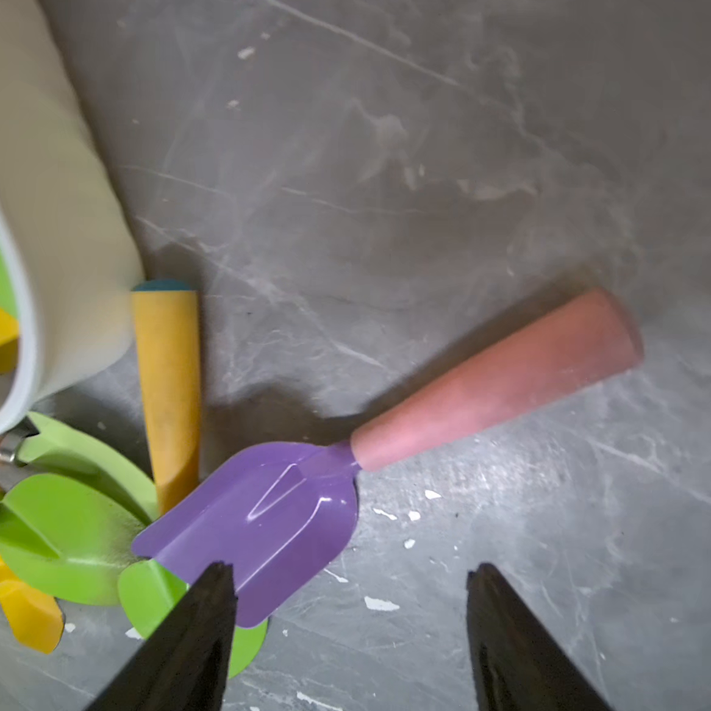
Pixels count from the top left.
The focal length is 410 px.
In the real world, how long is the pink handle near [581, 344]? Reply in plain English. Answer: I make the pink handle near [581, 344] about 4 inches.
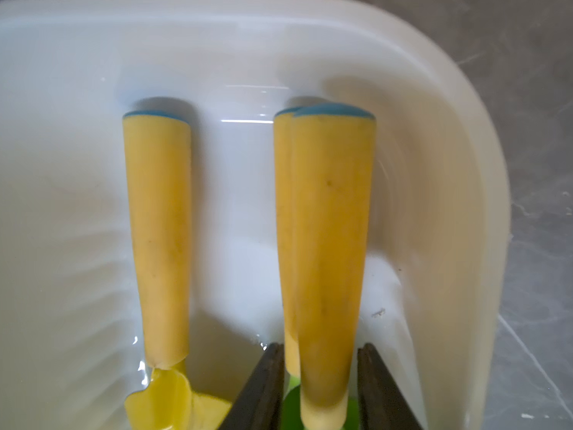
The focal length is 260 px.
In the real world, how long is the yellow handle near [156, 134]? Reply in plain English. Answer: I make the yellow handle near [156, 134] about 4 inches.
